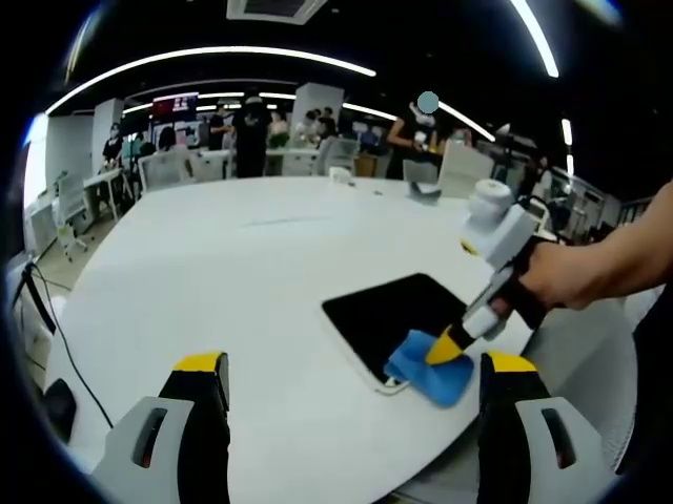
<question>What's the depth to the white table near (231, 274) (meters)? Leave out the unit.</question>
<answer>0.346</answer>
<question>So how far away from us is the spot at pixel (269, 222) in this picture (meters)? Leave out the unit.</question>
<answer>0.561</answer>
<question>Between the spot at pixel (364, 275) and the spot at pixel (442, 392), which is at greater depth?</question>
<answer>spot at pixel (364, 275)</answer>
<question>Where along the depth axis is the spot at pixel (338, 159), counting from the camera (meters)? Leave out the unit.</question>
<answer>2.710</answer>
<question>Work out how far the spot at pixel (258, 213) is from the camera's viewpoint. In meters, please. Leave out the unit.</question>
<answer>0.603</answer>
<question>which one is more distant the spot at pixel (422, 148) or the spot at pixel (366, 372)</question>
<answer>spot at pixel (422, 148)</answer>
